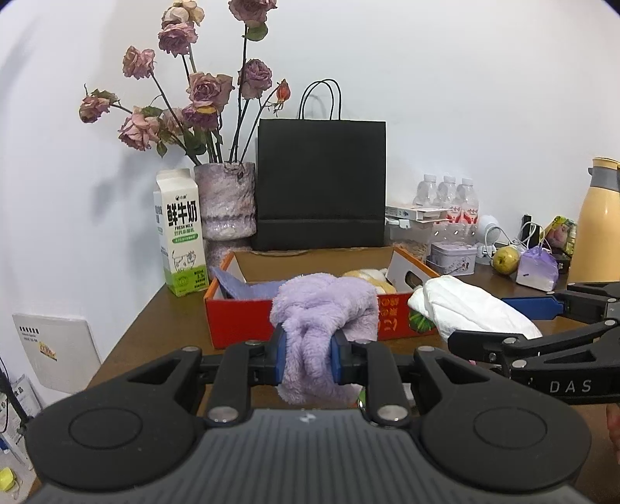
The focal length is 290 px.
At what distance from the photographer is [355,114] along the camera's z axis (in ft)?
2.000

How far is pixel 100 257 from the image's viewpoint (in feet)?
2.039

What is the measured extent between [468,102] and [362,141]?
1.333 feet

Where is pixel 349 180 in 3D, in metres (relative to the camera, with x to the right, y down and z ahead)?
(0.078, -0.151, 0.540)

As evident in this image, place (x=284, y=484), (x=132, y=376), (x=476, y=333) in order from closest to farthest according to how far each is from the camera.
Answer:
(x=284, y=484) < (x=132, y=376) < (x=476, y=333)

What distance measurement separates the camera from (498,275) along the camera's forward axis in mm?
590

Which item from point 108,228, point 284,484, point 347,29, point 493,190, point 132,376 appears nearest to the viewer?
point 284,484

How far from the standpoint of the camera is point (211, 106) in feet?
1.290

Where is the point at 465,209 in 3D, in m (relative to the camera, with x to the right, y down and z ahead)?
(0.403, -0.127, 0.660)

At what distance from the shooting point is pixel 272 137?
20.17 inches

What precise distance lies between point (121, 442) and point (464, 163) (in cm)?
83.3

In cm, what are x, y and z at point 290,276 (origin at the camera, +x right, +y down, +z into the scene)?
(-3.5, 3.4, 55.8)

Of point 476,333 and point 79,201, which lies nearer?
point 476,333

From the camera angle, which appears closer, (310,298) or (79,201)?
(310,298)

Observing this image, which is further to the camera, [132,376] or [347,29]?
[347,29]

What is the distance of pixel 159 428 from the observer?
4.8 cm

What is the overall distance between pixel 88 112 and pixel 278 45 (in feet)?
1.445

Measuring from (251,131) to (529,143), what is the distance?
2.772 feet

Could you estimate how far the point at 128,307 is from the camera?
669mm

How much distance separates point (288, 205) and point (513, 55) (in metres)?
0.903

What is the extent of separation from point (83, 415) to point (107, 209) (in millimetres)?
728

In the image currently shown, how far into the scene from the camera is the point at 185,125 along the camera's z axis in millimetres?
464

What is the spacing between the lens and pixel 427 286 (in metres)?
0.206
